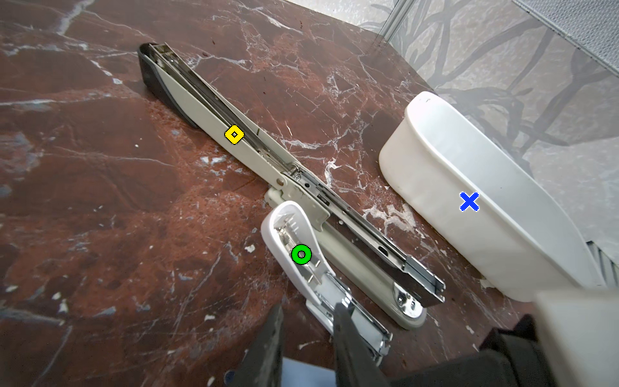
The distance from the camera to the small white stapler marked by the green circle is 13.4 centimeters.
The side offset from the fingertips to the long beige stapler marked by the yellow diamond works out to 5.1 centimeters to the left.
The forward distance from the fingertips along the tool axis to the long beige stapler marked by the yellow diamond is 9.5 centimeters.
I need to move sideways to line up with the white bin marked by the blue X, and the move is 14.8 centimeters to the right.
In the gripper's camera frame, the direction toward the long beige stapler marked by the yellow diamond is up.
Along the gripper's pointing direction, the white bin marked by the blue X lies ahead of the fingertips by 11.0 centimeters.
